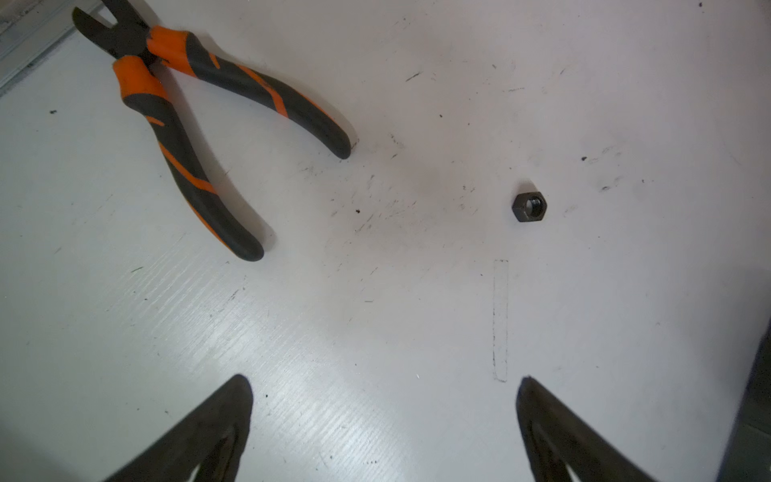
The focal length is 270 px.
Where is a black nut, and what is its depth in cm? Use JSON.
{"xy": [528, 206], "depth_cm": 20.7}
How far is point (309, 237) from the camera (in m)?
0.179
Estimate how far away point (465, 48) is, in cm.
19.9
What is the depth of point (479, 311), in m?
0.206
